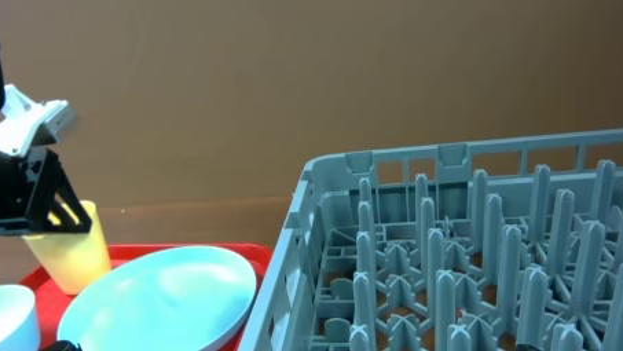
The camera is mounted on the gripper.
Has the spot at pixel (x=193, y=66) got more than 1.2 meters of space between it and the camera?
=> No.
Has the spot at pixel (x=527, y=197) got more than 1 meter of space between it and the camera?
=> No.
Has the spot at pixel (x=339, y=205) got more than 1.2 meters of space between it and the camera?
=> No.
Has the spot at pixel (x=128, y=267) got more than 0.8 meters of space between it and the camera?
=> No.
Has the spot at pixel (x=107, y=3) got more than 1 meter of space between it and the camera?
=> No.
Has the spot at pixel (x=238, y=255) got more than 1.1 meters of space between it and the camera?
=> No.
